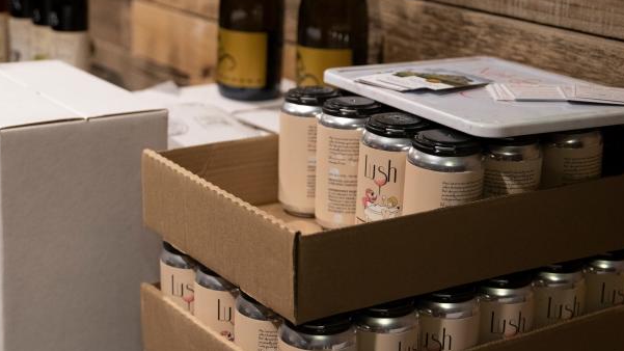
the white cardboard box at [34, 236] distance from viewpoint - 1600 millimetres
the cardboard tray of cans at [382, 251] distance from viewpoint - 1394 millimetres
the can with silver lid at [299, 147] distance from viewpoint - 1573 millimetres
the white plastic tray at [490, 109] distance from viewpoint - 1444 millimetres
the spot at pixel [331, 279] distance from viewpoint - 1378 millimetres
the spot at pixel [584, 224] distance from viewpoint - 1489 millimetres
